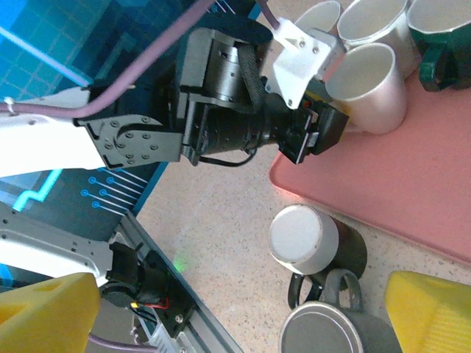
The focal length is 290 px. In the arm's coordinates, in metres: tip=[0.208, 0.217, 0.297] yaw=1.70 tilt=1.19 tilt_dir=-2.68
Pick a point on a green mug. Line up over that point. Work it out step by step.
Green mug: at (438, 22)
Where the gripper would land: (426, 347)
Gap right in the image ≈ 0.128 m
Gap up in the image ≈ 0.277 m
Image right, in the arm's axes = (cos(yaw), sin(yaw)) = (cos(1.70), sin(1.70)) = (-0.129, 0.992)
Image up, in the arm's axes = (-sin(yaw), cos(yaw)) = (-0.992, -0.129)
Move = gap right · image right + gap up · image up = 0.128 · (-0.129, 0.992) + 0.277 · (-0.992, -0.129) = (-0.291, 0.091) m
Target = tip + move = (0.208, 0.217) + (-0.291, 0.091) = (-0.083, 0.308) m
Distance to move = √((-0.291)² + 0.091²) = 0.305 m
Lined up before moving (within 0.02 m)? 0.305 ≥ 0.02, so no
